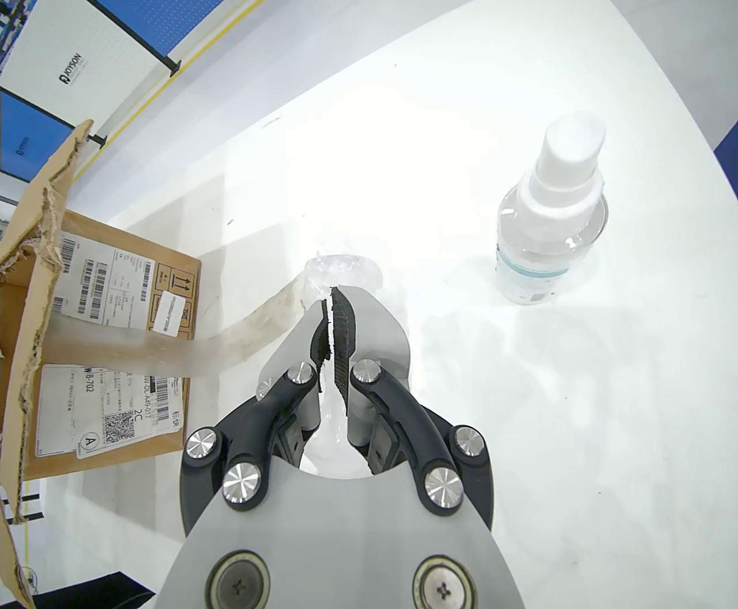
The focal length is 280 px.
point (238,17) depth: 2.00 metres.
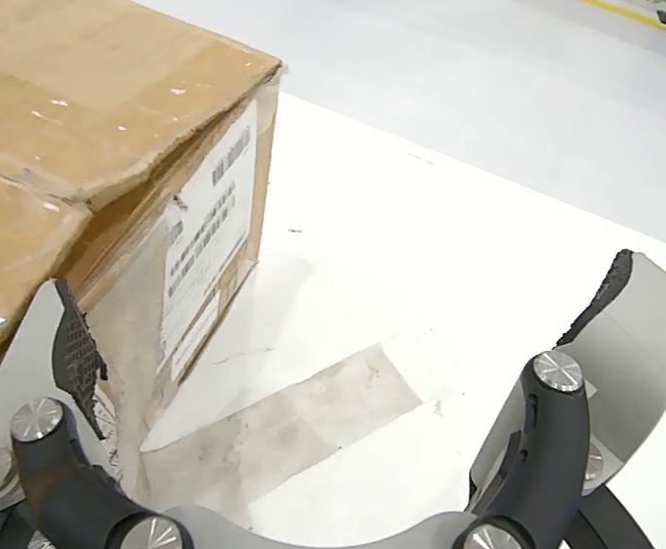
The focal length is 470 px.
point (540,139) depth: 1.53 metres.
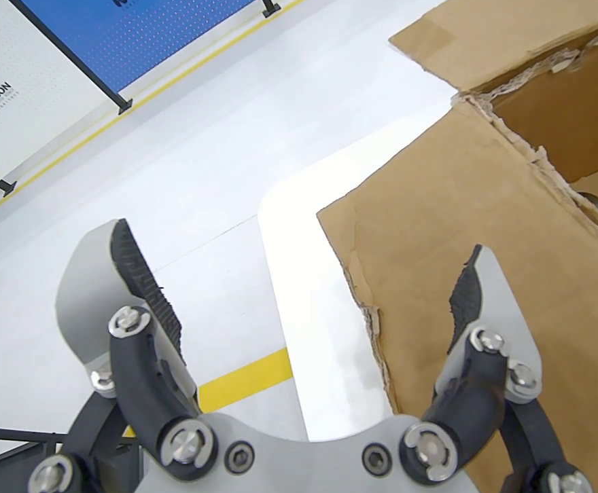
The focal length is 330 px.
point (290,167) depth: 1.42 metres.
